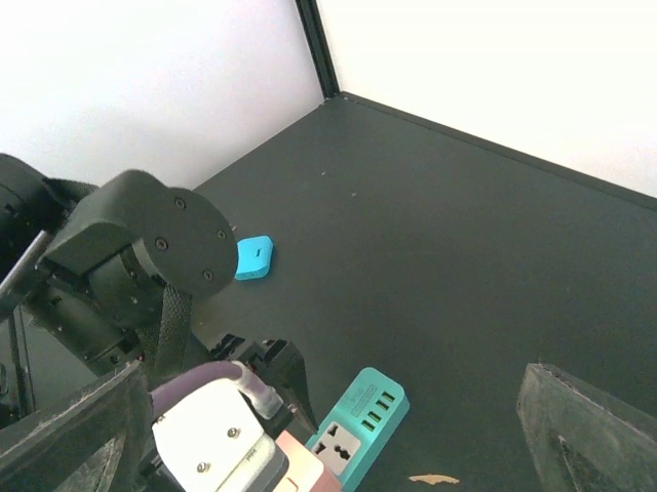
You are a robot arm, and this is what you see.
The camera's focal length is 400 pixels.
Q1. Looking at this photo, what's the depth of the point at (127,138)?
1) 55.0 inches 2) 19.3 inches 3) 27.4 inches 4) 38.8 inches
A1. 3

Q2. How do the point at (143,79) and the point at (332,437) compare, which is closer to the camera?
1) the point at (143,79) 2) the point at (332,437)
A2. 2

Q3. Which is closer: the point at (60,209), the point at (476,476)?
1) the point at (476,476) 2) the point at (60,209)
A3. 2

